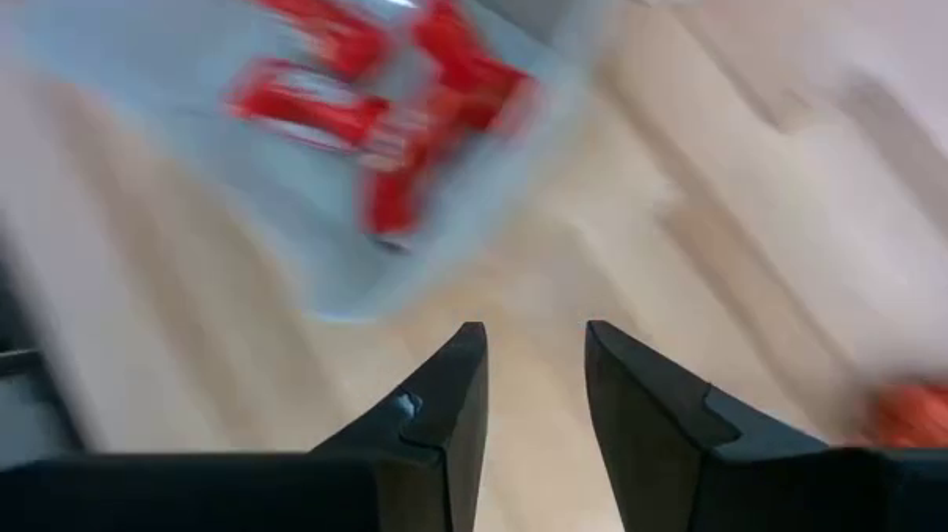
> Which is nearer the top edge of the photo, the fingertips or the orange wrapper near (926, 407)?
the fingertips
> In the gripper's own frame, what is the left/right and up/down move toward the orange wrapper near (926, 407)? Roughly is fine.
right 14 centimetres, down 5 centimetres
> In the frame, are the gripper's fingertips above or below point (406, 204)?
below
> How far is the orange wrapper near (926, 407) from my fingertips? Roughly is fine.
15 centimetres
